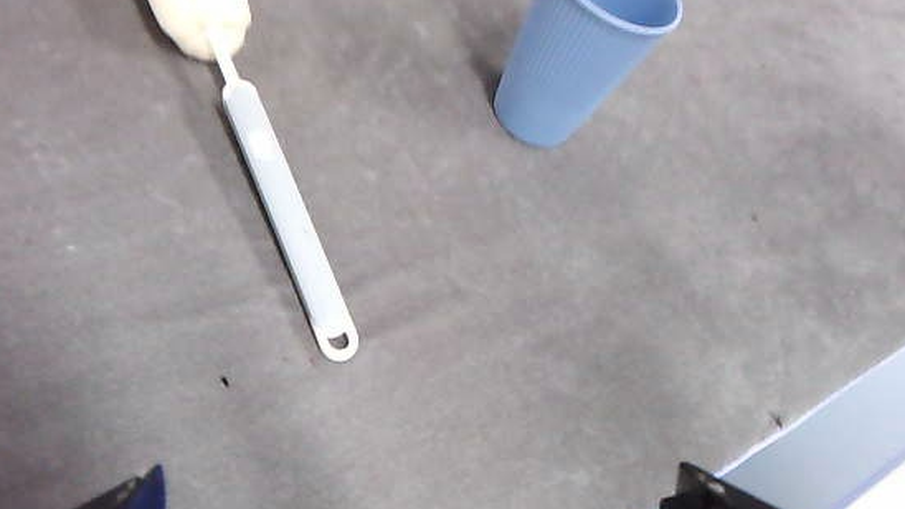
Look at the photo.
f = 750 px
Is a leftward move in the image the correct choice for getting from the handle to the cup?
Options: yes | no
no
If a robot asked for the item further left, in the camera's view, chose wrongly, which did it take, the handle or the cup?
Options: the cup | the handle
the cup
